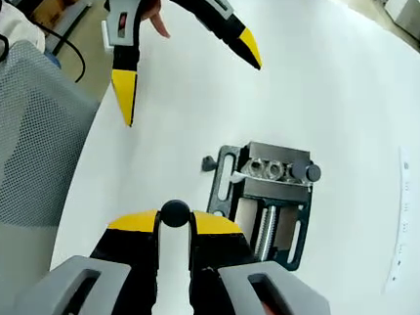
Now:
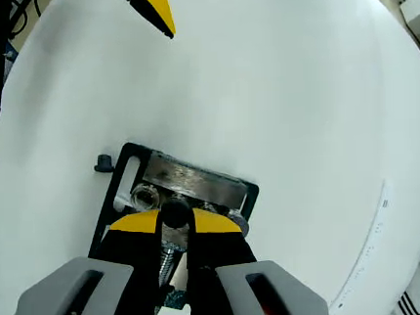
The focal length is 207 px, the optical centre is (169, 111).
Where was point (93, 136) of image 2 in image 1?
[193, 146]
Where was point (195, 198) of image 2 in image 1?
[285, 158]
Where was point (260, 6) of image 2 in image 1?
[280, 42]
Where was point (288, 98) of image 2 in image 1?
[314, 99]
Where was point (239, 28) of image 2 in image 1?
[272, 60]
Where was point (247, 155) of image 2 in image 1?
[299, 140]
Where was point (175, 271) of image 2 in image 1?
[277, 229]
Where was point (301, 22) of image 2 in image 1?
[309, 47]
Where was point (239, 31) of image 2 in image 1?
[272, 62]
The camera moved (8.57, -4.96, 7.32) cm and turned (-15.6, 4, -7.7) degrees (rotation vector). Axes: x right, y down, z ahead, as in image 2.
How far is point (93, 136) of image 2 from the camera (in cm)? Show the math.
In image 1: (193, 146)
Lens distortion: too large to triangulate
Depth by eye ≈ 19.3 cm
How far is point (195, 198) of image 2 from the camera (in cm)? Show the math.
In image 1: (285, 158)
Lens distortion: too large to triangulate
Depth by eye ≈ 13.4 cm
